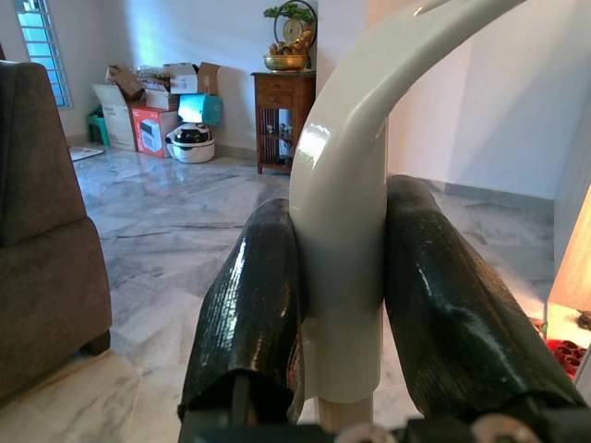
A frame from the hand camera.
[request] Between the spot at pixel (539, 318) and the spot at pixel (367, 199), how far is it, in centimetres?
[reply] I'd say 141.9 centimetres.
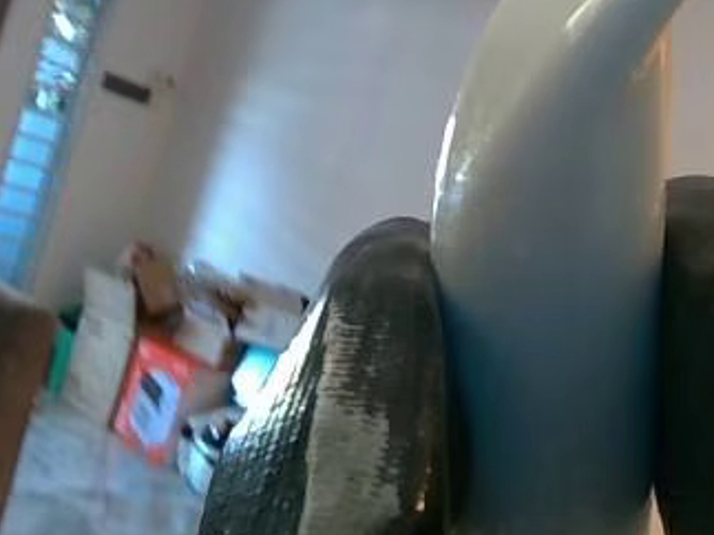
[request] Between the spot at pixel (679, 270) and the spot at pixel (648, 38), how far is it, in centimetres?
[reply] I'd say 1.9 centimetres.
